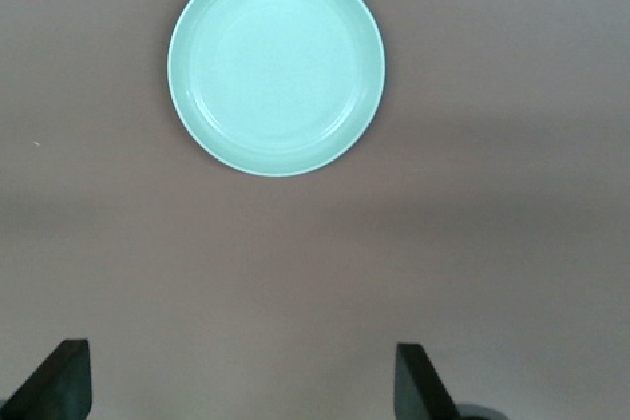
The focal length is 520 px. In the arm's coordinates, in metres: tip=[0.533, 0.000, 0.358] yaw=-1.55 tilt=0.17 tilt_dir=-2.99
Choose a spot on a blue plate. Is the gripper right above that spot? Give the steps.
Blue plate: at (276, 54)
Spot straight below the gripper: (258, 127)
Offset right in the picture ≈ 0.018 m
Offset up in the picture ≈ 0.069 m
Picture right, in the arm's axes = (cos(yaw), sin(yaw)) = (cos(-1.55), sin(-1.55)) = (0.021, -1.000)
Picture up, in the arm's axes = (-sin(yaw), cos(yaw)) = (1.000, 0.021)
Move = offset right * picture right + offset up * picture up = 0.018 * (0.021, -1.000) + 0.069 * (1.000, 0.021) = (0.069, -0.017) m
Goal = tip + move = (0.533, 0.000) + (0.069, -0.017) = (0.602, -0.017) m
Distance to move = sqrt(0.069^2 + (-0.017)^2) = 0.071 m
Lined up (within 0.02 m)? 0.071 >= 0.02, so no
